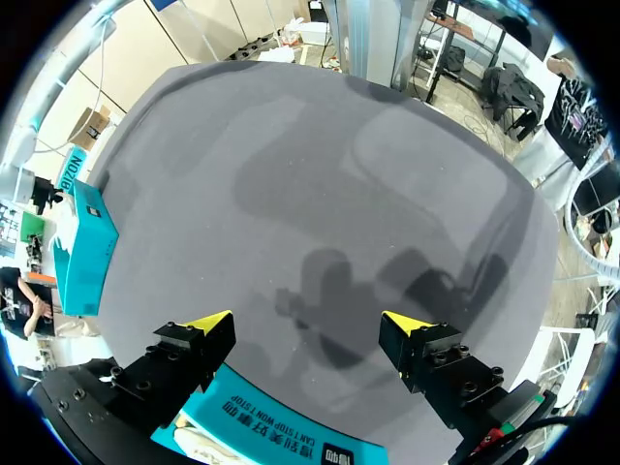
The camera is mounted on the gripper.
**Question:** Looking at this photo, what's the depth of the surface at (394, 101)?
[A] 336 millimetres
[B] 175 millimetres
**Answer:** A

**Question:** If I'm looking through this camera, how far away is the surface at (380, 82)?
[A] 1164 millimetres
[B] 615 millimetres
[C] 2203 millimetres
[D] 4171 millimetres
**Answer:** B

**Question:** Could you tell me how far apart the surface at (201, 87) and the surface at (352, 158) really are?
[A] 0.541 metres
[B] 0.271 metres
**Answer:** A

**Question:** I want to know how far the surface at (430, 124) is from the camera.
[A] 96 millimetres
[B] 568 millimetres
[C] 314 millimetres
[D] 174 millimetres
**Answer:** C

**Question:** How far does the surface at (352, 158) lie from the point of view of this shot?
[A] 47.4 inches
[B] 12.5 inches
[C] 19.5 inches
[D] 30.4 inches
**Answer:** B

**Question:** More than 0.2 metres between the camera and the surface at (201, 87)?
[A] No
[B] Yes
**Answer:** B

